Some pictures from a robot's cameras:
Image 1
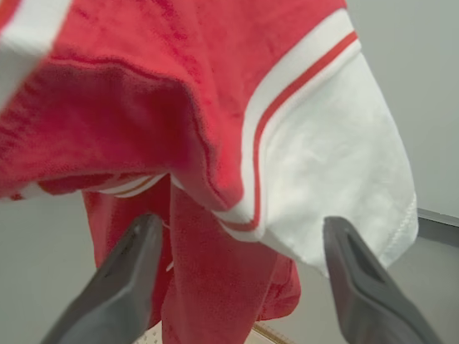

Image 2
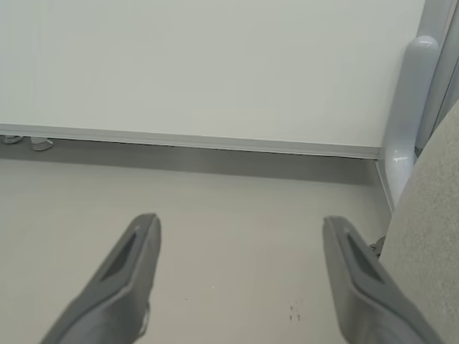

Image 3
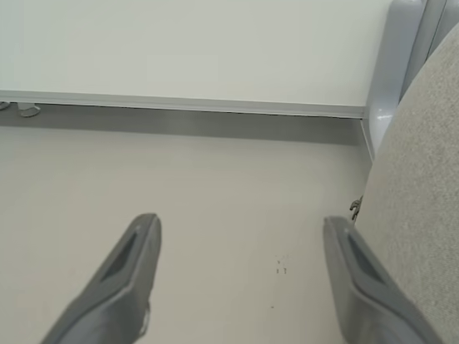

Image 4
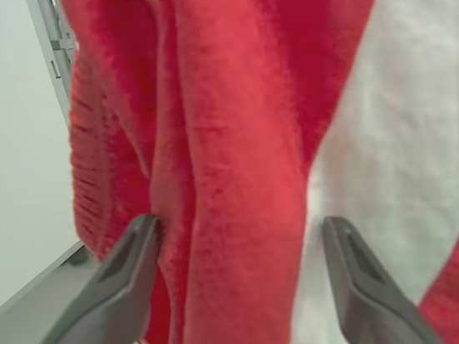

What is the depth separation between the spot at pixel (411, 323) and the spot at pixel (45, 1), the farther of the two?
~71.7 cm

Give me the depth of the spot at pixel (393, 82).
~9.7 cm

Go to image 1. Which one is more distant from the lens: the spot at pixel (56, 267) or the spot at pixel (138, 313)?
the spot at pixel (56, 267)

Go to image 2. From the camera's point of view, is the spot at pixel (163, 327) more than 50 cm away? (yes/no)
no

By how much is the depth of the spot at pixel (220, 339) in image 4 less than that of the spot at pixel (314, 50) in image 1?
4.7 cm

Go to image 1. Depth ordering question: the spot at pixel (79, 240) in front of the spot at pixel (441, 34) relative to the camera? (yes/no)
no

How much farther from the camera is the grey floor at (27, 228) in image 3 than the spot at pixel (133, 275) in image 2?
43.6 cm

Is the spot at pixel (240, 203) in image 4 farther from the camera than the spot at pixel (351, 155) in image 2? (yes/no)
no

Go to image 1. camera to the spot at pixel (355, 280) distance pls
~8.6 cm

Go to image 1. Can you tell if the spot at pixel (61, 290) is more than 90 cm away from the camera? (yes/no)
no

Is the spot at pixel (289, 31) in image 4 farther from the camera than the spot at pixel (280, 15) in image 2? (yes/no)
no

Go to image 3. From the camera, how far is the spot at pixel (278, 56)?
~56.6 cm

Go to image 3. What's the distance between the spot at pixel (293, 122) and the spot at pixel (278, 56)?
~16.8 cm

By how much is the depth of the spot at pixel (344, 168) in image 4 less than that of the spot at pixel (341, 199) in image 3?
45.4 cm

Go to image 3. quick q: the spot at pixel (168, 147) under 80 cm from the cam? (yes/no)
yes

